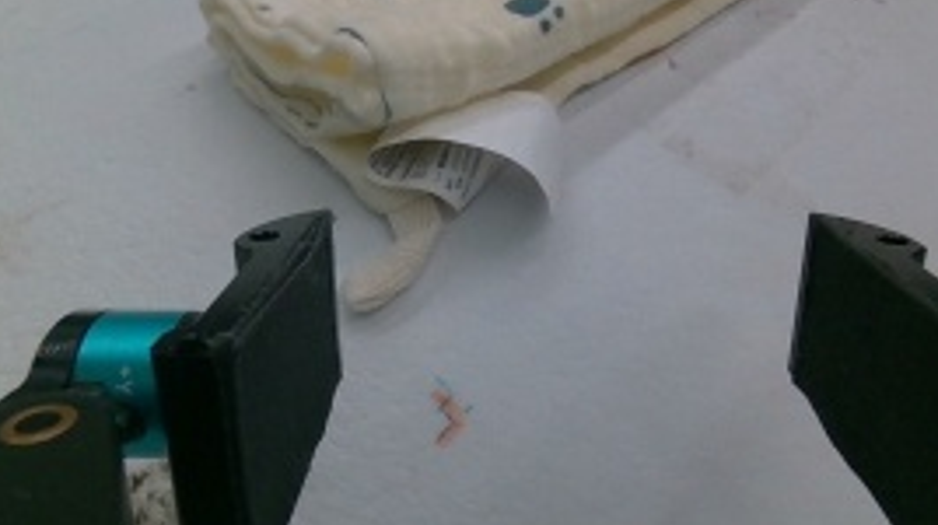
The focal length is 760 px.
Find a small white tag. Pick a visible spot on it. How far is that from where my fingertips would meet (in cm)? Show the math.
Where the fingertips would meet: pixel (558, 278), depth ≈ 11.4 cm
Small white tag: pixel (439, 155), depth ≈ 17.1 cm
Ahead = object depth - fingertip depth = 17.1 - 11.4 = 5.7 cm
Right of the fingertips ≈ -2.2 cm
Down from the fingertips ≈ -2.4 cm
Straight-line distance = sqrt(ahead^2 + right^2 + down^2) = sqrt(5.7^2 + (-2.2)^2 + (-2.4)^2) = 6.6 cm
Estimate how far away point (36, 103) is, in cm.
19.1
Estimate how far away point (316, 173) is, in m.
0.183
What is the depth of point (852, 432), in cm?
8.9
